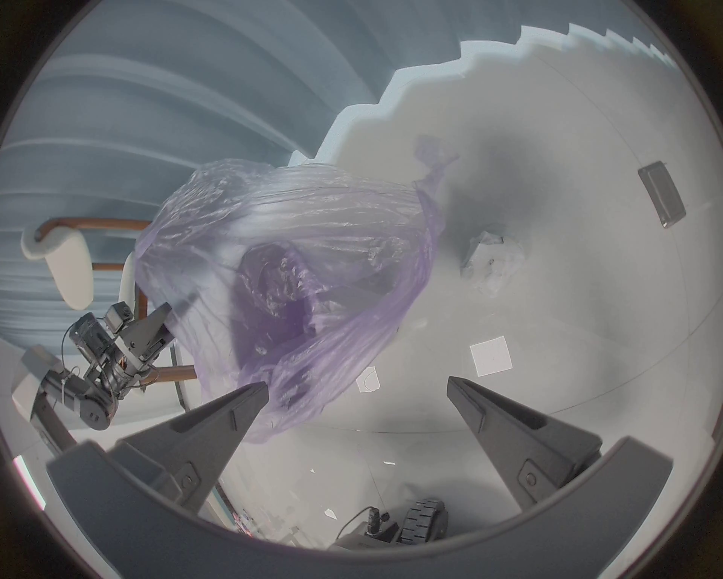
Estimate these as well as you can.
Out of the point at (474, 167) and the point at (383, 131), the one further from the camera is the point at (383, 131).
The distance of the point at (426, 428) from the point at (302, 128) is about 74.5 cm.
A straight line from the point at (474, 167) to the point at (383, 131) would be 23.5 cm long.
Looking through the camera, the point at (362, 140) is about 41.5 cm away.
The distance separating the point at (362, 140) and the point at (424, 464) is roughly 76.9 cm.
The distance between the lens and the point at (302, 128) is 39.7 cm.
